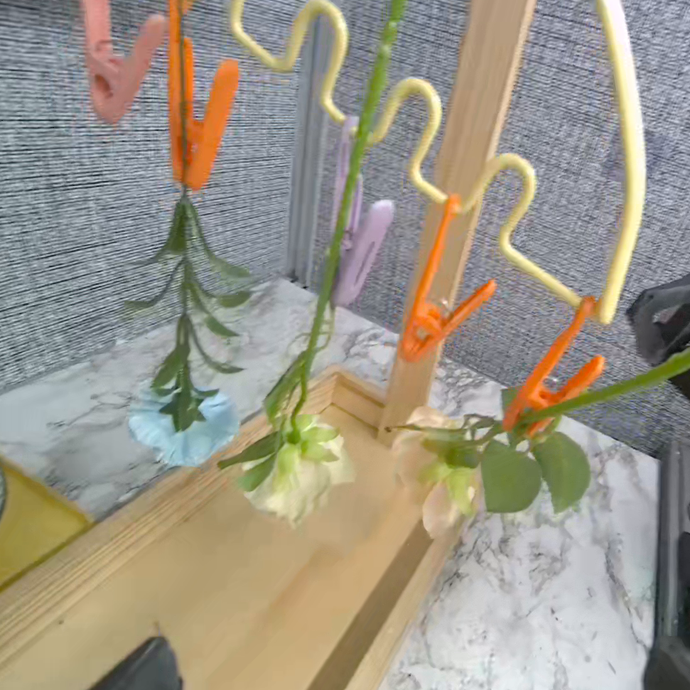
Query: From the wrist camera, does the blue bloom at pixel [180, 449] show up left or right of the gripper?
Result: Left, that's it.
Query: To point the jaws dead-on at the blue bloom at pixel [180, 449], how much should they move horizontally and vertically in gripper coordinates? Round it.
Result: Move 0.16 m left and 0.11 m down.
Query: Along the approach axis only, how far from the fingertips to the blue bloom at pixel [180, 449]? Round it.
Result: About 0.23 m, forward only.
